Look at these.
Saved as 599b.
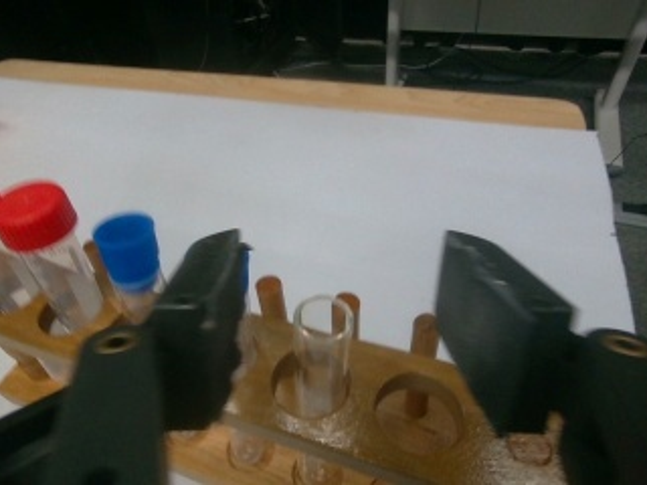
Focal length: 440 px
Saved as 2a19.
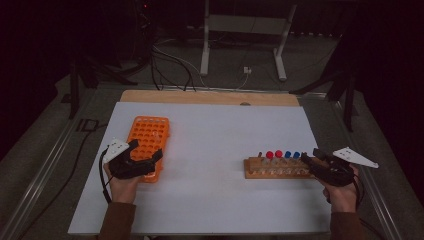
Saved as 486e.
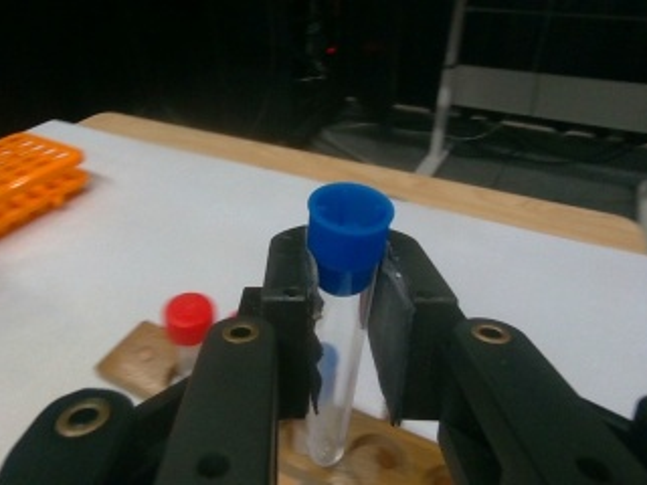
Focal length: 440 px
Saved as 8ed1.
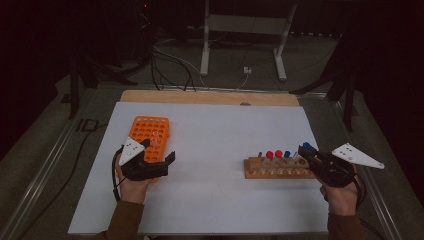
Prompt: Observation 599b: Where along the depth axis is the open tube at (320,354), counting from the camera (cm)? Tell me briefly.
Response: The open tube at (320,354) sits about 11.5 cm away.

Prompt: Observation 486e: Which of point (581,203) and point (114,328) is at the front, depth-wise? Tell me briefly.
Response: It looks like point (114,328) is nearer.

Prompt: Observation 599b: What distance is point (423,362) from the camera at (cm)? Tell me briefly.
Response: Around 12.7 cm.

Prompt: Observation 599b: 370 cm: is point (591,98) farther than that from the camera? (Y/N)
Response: N

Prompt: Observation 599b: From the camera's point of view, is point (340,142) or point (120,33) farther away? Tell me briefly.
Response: Looks like point (120,33).

